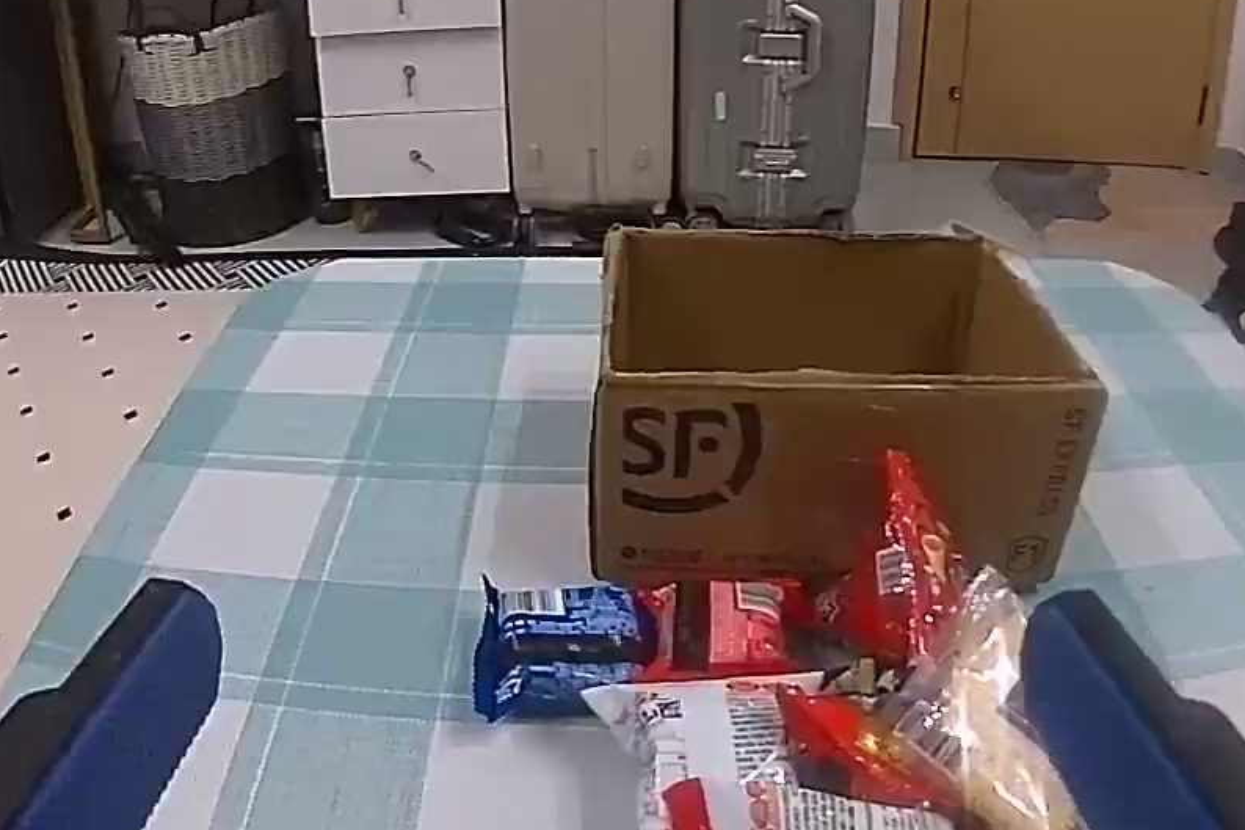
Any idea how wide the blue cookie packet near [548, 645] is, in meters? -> 0.066
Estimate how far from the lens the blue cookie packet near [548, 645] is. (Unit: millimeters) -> 343
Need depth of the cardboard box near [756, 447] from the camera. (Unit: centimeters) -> 36.3
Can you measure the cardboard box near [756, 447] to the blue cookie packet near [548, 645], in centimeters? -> 10.8
